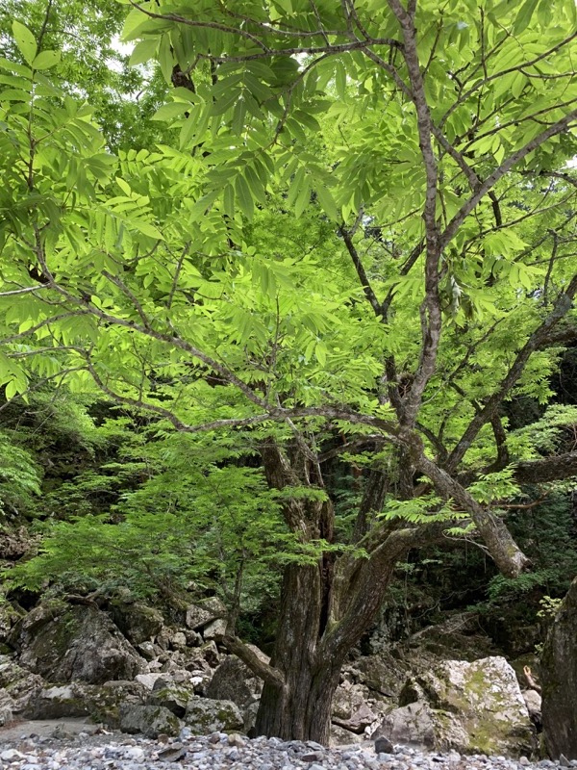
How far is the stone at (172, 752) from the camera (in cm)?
443.4
